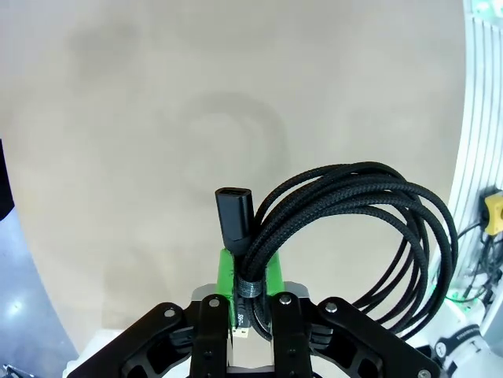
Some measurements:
the black connector overall length (centimetres): 3.3
the black connector breadth (centimetres): 1.5
